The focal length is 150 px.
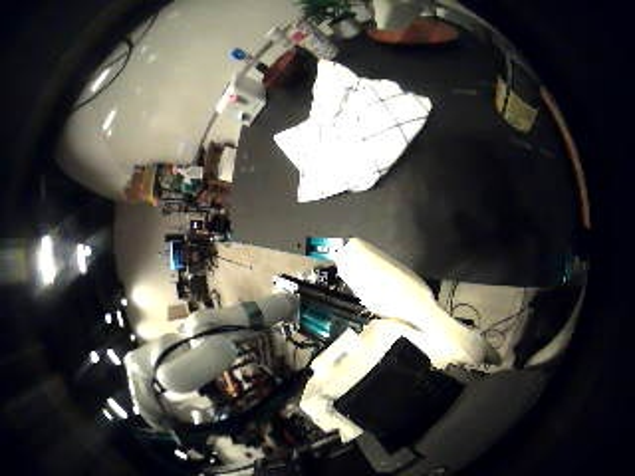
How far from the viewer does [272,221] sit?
43.2 centimetres

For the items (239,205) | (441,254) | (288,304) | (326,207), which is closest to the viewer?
(441,254)

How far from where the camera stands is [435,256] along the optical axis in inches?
7.12

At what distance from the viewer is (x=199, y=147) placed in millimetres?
1141

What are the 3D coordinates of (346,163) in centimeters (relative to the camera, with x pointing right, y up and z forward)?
(5.2, 12.0, 23.8)

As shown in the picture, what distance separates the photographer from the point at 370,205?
24.9 cm

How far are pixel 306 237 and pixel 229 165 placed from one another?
1096 millimetres

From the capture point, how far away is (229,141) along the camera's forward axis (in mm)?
1170

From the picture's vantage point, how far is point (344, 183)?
0.799ft

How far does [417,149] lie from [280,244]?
37.5cm

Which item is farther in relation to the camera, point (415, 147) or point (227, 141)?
point (227, 141)

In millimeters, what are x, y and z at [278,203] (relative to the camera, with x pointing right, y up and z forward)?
(-104, 88, 415)

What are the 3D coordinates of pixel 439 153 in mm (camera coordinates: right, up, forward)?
(189, 123, 169)

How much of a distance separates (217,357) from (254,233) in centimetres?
38.9

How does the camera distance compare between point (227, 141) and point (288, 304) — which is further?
point (227, 141)

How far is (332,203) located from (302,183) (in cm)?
8.1

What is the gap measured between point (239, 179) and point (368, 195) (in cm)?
60.8

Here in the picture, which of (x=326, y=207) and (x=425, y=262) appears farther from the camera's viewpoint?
(x=326, y=207)

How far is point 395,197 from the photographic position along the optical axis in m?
0.220

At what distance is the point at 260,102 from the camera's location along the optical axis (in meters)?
0.487

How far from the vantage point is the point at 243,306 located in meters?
0.378

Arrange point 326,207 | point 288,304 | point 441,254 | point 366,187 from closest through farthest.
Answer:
point 441,254, point 366,187, point 326,207, point 288,304

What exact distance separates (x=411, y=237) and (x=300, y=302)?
38.1cm
